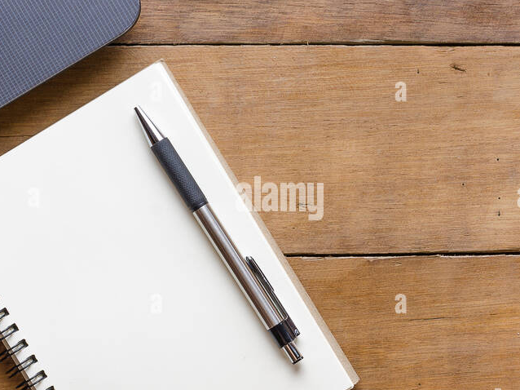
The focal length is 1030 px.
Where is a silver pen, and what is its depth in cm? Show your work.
Location: (225, 243)
Opposite edges: (135, 108), (301, 358)
Size in the image = sqrt((301 - 135)^2 + (358 - 108)^2) = 300 px
Physical size ≈ 14.0 cm
Distance = focal length * physical size / size in the image = 1030 * 14.0 / 300 = 48.1 cm
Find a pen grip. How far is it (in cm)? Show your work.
Location: (179, 174)
Opposite edges: (158, 142), (199, 206)
Size in the image = sqrt((199 - 158)^2 + (206 - 142)^2) = 76 px
Physical size ≈ 3.6 cm
Distance = focal length * physical size / size in the image = 1030 * 3.6 / 76 = 48.8 cm
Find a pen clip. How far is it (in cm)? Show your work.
Location: (270, 292)
Opposite edges: (247, 256), (299, 334)
Size in the image = sqrt((299 - 247)^2 + (334 - 256)^2) = 94 px
Physical size ≈ 4.4 cm
Distance = focal length * physical size / size in the image = 1030 * 4.4 / 94 = 48.2 cm
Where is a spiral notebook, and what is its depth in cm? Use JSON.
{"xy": [130, 301], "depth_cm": 48.9}
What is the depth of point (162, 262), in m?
0.49
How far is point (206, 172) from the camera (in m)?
0.49
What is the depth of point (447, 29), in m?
0.50
